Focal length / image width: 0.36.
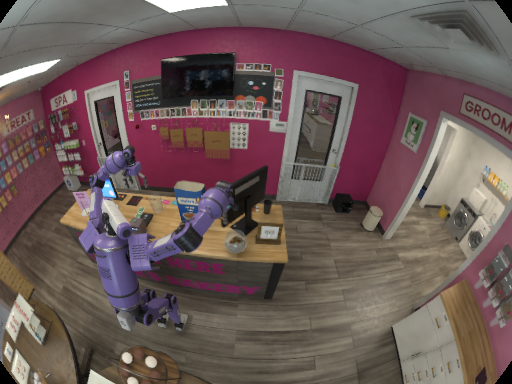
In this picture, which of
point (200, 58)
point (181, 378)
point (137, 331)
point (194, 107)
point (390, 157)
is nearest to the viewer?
point (181, 378)

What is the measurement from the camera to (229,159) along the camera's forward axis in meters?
2.77

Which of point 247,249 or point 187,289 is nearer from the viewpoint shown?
point 247,249

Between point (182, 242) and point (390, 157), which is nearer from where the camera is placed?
point (182, 242)

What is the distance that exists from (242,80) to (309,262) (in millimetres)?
2483

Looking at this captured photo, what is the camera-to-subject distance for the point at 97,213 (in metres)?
0.82

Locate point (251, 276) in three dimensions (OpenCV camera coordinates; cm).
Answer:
(-3.8, 72.0, 146.2)

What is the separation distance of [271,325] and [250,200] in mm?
1299

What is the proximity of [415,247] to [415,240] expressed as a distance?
0.20 meters

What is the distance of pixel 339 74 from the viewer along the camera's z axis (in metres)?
1.94

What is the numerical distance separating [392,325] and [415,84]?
3.15 m

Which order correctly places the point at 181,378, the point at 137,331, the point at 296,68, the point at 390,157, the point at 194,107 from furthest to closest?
the point at 390,157, the point at 194,107, the point at 296,68, the point at 137,331, the point at 181,378

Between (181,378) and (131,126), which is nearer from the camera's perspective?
(181,378)

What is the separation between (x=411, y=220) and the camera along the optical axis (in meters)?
2.87

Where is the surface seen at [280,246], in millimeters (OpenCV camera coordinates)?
(189, 421, 1376)

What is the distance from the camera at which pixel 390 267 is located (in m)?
2.04

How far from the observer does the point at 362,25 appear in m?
0.94

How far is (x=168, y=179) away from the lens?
3003mm

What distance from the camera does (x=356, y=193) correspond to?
3.07 metres

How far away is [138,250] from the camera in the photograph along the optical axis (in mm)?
727

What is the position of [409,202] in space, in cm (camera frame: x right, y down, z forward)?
(221.5, 15.2, 201.8)

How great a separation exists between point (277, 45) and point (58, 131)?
4.78 meters

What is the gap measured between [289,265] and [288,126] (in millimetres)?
1838
